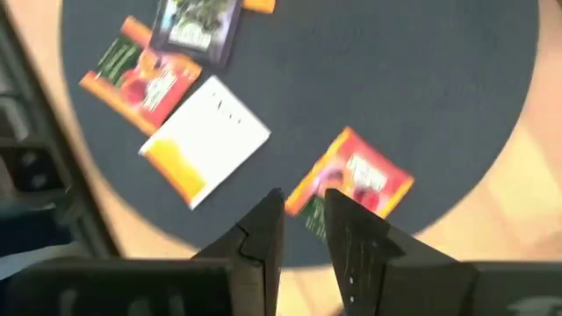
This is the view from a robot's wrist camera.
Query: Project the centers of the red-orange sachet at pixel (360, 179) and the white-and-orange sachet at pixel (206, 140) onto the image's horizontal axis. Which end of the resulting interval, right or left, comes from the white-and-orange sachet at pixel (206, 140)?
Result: Left
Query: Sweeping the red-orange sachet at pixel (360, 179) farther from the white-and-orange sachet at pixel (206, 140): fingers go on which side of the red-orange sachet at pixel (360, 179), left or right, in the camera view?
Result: Left
